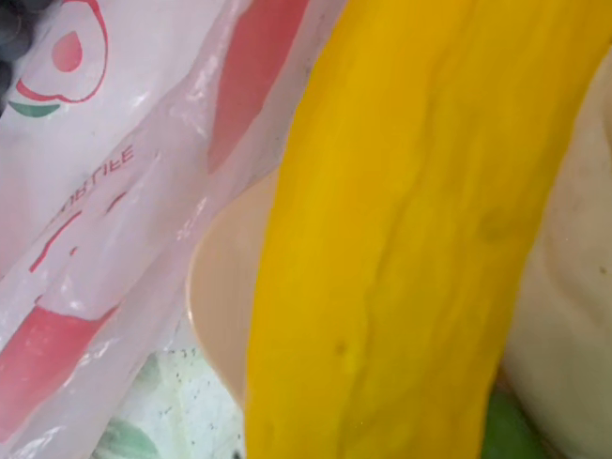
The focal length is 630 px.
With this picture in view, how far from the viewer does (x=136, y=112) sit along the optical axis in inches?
10.10

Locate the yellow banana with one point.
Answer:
[434, 131]

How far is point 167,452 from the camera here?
0.816ft

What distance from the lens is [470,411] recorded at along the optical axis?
0.227 feet

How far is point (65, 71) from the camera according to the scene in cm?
27.3

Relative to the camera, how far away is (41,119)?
278 mm

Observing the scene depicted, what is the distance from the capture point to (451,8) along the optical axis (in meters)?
0.057

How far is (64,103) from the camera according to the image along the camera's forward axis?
0.273 meters

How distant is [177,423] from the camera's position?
0.247 m
